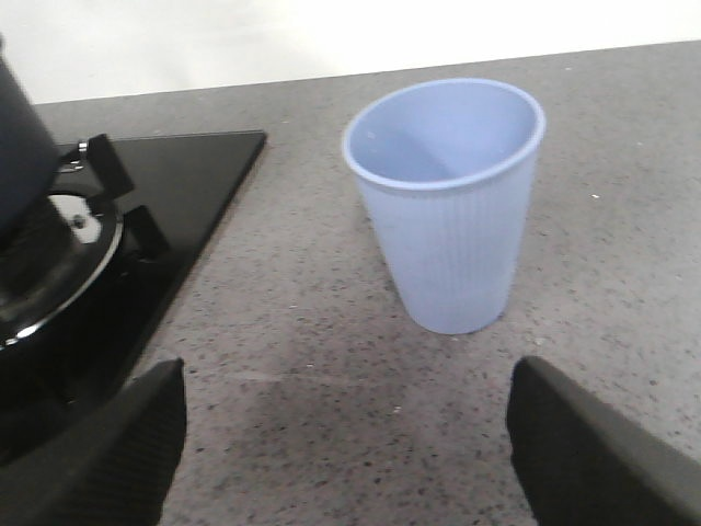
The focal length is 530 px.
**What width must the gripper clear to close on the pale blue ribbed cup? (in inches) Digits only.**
2.8

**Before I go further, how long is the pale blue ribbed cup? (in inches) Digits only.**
4.5

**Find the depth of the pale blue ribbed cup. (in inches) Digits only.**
10.5

